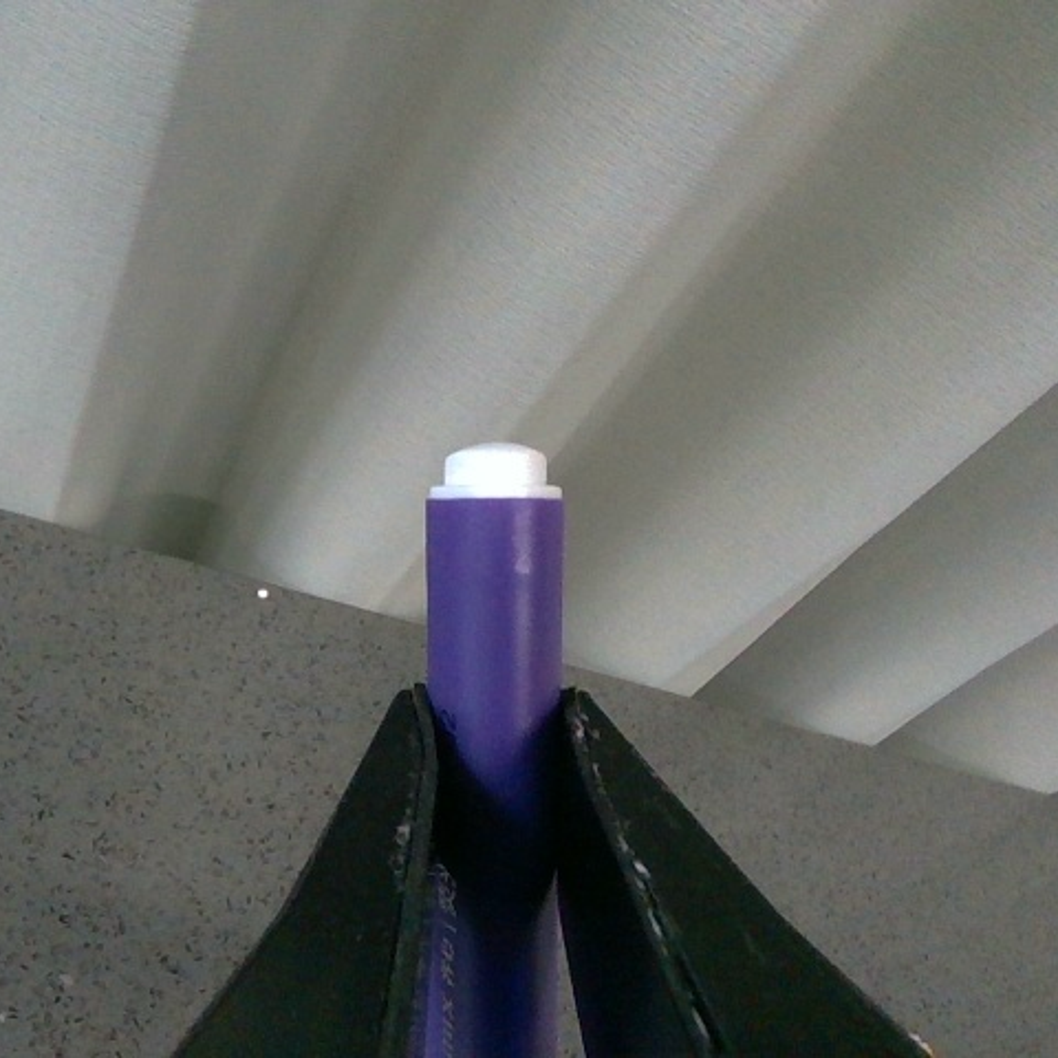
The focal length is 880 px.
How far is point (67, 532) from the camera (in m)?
0.34
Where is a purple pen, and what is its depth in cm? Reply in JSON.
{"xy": [497, 508], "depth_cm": 8.9}
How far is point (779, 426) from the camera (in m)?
0.34
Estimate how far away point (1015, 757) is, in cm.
54.8
